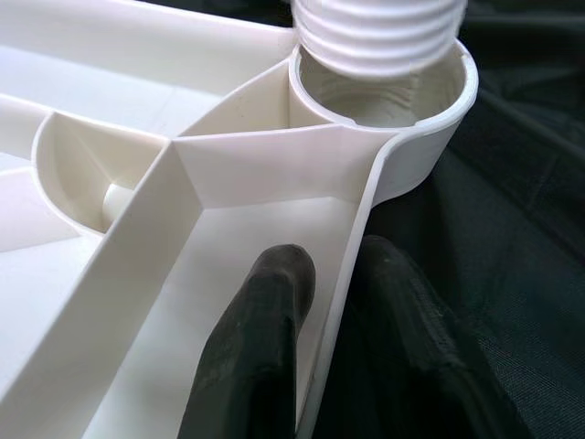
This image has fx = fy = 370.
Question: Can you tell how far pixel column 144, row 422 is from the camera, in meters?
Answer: 0.107

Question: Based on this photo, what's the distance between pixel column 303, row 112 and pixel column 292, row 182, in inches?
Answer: 0.9

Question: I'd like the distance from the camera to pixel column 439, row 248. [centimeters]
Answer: 12.4

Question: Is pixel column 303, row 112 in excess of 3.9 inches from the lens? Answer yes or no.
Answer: yes

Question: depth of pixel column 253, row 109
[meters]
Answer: 0.144

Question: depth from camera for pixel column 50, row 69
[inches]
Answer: 7.8

